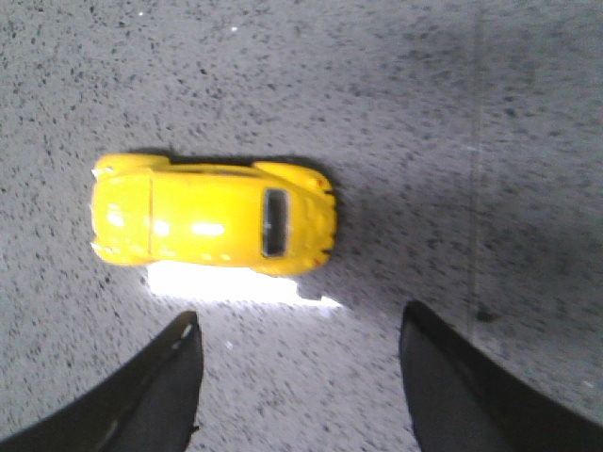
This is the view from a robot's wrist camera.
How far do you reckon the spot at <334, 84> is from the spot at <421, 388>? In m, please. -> 0.140 m
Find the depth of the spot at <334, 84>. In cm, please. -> 20.3 cm
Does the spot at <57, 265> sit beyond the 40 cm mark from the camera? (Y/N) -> N
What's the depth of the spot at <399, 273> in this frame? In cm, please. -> 20.2 cm
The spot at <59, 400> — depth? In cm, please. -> 22.8 cm
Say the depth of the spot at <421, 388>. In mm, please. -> 99 mm
